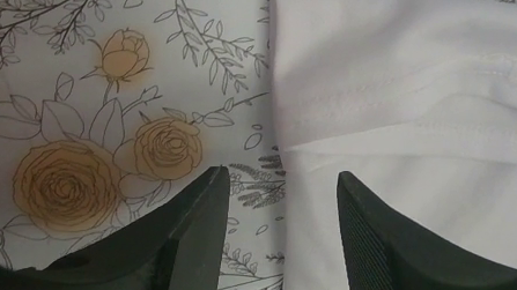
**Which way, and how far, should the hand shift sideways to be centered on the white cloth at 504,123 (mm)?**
101 millimetres to the right or so.

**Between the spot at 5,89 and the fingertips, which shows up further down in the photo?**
The fingertips are further down in the photo.

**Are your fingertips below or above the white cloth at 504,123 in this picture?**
In the picture, the fingertips are below the white cloth at 504,123.

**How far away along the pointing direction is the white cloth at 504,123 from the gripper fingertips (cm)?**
Close to 4.9 centimetres.

